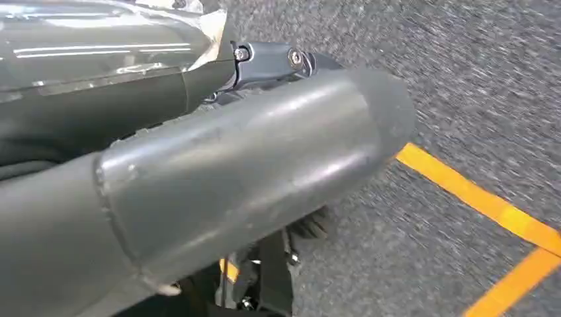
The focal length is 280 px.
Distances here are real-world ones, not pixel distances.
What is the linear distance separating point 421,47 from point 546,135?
9.18 inches

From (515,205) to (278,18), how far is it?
529mm

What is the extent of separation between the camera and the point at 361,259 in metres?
0.58

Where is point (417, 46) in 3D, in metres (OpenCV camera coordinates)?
(0.218, -0.187, 0.463)

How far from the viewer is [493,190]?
47.2 cm

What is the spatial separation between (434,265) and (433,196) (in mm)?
139

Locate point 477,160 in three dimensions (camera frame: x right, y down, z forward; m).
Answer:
(0.321, 0.000, 0.470)

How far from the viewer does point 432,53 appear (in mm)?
458

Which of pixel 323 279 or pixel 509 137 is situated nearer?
pixel 509 137

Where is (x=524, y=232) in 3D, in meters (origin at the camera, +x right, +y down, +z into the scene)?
(0.401, 0.121, 0.470)

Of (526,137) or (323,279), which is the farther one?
(323,279)

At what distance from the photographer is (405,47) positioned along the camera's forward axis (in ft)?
1.54

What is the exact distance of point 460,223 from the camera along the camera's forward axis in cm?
50.1

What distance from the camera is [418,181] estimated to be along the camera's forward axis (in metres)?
0.51

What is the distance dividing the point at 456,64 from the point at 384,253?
0.37m

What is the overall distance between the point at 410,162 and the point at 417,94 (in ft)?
0.40

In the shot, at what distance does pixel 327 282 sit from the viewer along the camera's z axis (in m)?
0.62

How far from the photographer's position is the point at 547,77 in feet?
1.36

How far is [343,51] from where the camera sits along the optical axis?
1.662 feet

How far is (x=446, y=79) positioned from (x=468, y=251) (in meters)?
0.31
